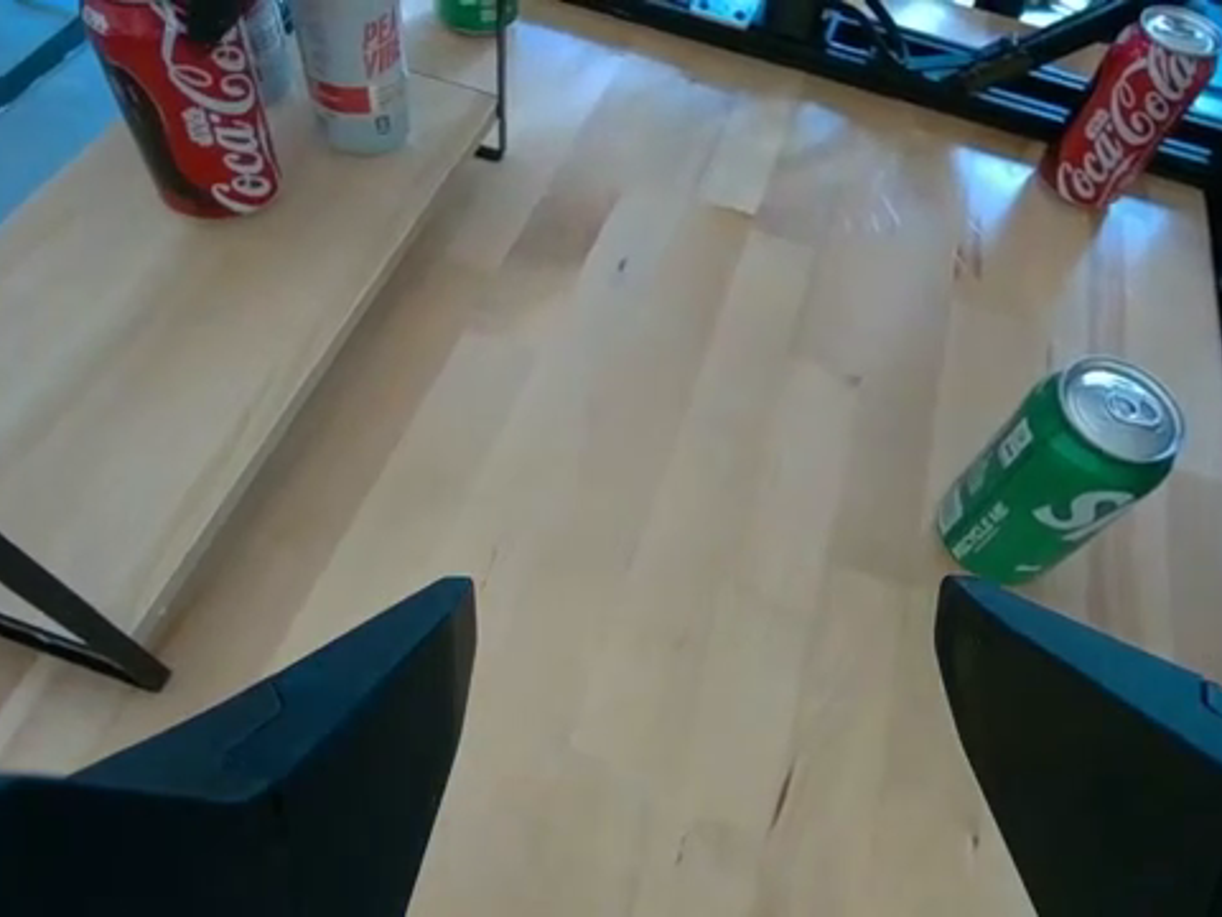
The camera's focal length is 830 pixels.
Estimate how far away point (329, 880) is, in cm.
6.7
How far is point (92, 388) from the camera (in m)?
0.390
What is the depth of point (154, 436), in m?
0.381
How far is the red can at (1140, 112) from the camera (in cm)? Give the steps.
True size ≈ 6.0 cm
Opposite edges: (1096, 79), (1167, 132)
Size in the image = √((1167 - 1096)² + (132 - 79)²) = 89 px
Distance from the camera = focal length × true size / size in the image = 830 × 6.0 / 89 = 56.0 cm
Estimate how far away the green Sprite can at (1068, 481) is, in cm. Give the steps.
True size ≈ 6.1 cm
Opposite edges: (1008, 421), (1109, 522)
Size in the image = √((1109 - 1008)² + (522 - 421)²) = 143 px
Distance from the camera = focal length × true size / size in the image = 830 × 6.1 / 143 = 35.4 cm
